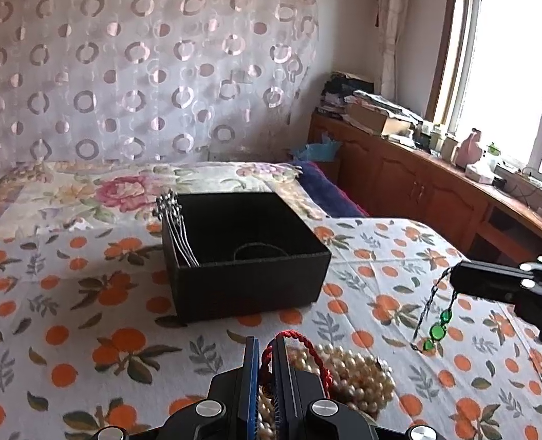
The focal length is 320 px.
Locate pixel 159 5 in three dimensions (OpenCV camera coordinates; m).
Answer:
(-0.674, -1.381, 1.561)

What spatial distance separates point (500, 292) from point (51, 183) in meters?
1.328

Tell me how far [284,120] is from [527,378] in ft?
7.284

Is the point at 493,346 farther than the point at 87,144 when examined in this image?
No

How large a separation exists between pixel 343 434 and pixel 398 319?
0.824 ft

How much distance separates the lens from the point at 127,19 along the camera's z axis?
5.015 ft

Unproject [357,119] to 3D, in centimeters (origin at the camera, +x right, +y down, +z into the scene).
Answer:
(55.7, -67.0, 194.7)

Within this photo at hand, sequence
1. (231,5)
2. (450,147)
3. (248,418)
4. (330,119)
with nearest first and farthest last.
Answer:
(248,418) → (450,147) → (231,5) → (330,119)

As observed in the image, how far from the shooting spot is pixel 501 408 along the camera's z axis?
0.618 feet

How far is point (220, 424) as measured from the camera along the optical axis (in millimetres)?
69

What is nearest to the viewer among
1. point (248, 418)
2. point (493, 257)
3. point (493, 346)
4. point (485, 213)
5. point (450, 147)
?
point (248, 418)

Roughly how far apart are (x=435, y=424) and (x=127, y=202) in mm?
1052

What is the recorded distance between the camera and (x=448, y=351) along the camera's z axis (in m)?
0.250

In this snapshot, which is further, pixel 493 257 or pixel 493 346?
pixel 493 257

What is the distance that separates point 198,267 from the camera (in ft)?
0.702

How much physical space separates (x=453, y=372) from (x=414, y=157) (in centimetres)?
149.3

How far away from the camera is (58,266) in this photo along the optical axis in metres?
0.268

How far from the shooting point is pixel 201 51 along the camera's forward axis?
1821mm

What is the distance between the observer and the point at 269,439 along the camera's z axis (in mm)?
156

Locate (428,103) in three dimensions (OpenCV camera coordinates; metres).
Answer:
(1.039, -0.813, 1.830)

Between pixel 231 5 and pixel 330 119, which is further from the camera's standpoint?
pixel 330 119

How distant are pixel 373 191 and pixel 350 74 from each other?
976 millimetres

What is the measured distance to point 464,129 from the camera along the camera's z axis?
5.703 ft
